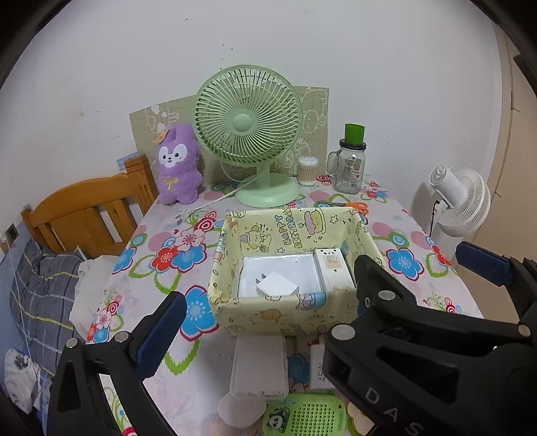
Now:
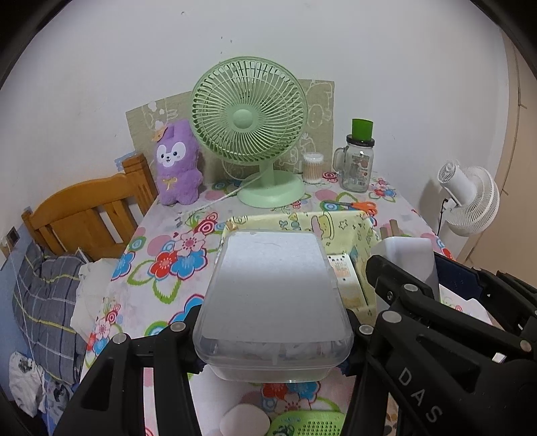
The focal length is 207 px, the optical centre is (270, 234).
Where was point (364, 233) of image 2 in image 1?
[354, 227]
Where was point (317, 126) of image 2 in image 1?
[312, 131]
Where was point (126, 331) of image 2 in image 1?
[126, 321]
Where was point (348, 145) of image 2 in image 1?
[341, 149]
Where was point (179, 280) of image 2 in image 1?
[179, 273]
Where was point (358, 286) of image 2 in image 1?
[349, 277]
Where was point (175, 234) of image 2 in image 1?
[176, 231]
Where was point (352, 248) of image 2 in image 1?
[343, 242]
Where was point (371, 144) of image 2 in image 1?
[363, 148]
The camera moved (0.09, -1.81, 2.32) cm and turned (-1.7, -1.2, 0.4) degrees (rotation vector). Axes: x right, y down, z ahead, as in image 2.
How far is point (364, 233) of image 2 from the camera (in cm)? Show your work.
In image 1: (354, 227)
Lens distortion: too large to triangulate
Depth by eye ≈ 26.1 cm
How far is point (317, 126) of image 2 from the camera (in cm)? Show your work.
In image 1: (312, 131)
Lens distortion: too large to triangulate
Depth by eye ≈ 51.8 cm
